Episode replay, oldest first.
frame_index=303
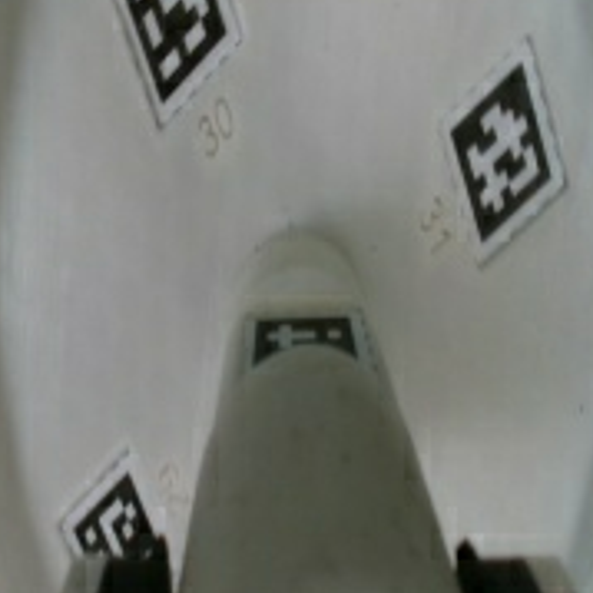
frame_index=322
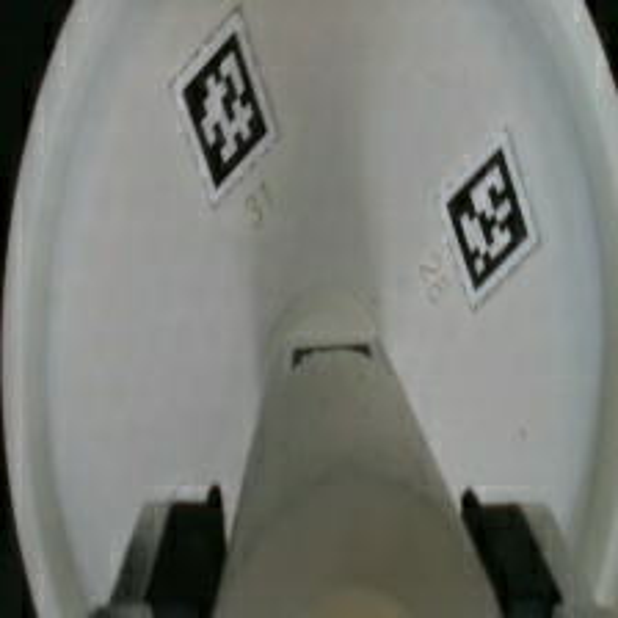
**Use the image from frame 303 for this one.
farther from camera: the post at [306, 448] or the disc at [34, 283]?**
the disc

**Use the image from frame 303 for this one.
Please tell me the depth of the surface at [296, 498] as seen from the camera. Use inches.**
2.6in

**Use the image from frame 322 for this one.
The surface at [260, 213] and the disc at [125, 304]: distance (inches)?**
1.9in

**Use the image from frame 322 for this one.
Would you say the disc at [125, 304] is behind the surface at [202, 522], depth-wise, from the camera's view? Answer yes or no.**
yes

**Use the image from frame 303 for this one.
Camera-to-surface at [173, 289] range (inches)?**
5.8in

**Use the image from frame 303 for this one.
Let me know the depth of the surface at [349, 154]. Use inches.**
5.6in

